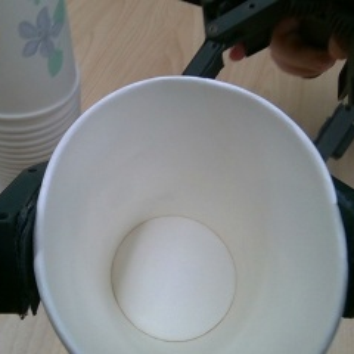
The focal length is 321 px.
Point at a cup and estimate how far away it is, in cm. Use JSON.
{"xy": [179, 244], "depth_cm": 12.1}
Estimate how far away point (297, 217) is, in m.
0.081
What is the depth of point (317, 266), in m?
0.073
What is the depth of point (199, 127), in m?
0.092
